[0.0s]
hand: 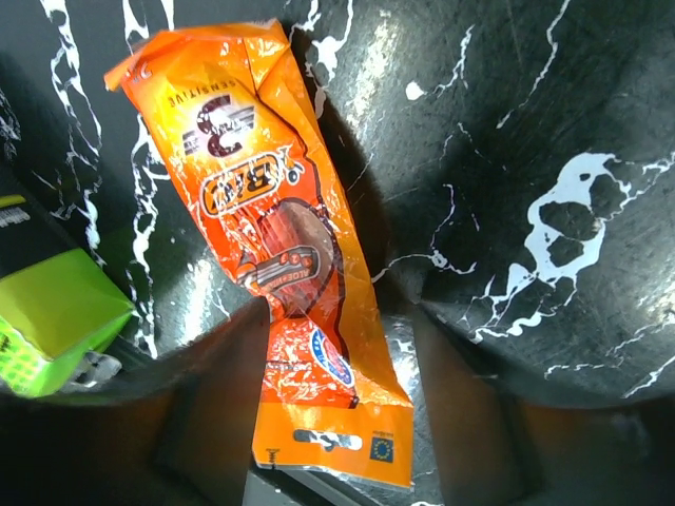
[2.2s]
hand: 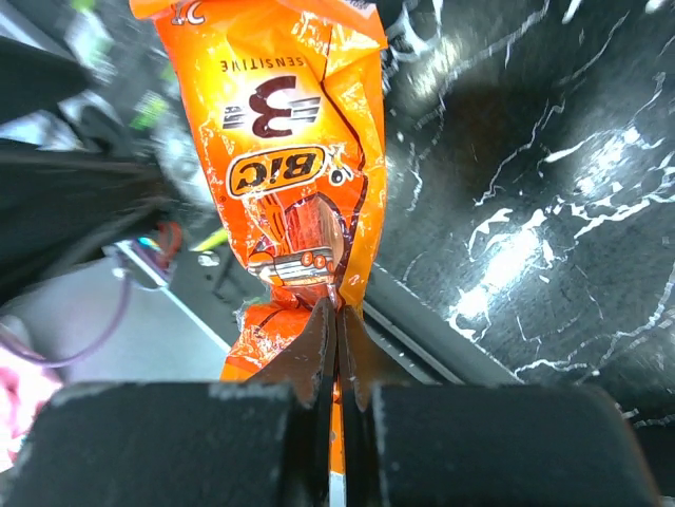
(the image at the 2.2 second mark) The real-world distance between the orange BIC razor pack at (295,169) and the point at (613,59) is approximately 17.5 cm.
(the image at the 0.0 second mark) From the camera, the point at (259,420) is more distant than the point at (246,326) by 5.1 cm.
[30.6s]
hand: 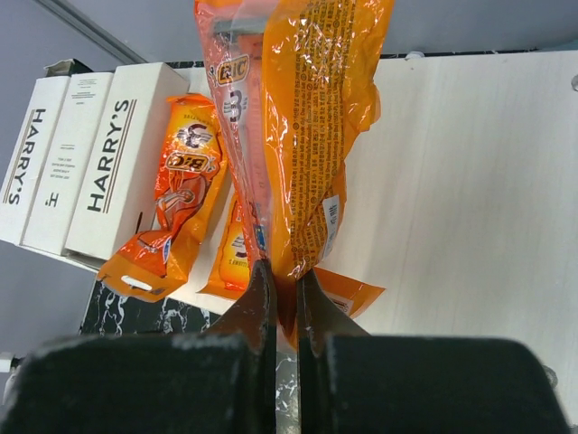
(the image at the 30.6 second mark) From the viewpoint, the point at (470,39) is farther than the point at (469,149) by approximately 31.6 cm.
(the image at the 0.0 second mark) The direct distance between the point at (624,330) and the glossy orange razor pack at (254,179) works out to 13.5 cm.
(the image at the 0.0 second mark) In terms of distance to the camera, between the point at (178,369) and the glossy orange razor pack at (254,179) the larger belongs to the glossy orange razor pack at (254,179).
